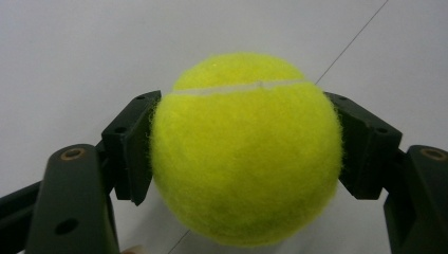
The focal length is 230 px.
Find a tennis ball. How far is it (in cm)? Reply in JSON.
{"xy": [246, 140], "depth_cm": 6.7}
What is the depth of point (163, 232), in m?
0.11
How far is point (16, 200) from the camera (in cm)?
6.3
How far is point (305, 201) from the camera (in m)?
0.07
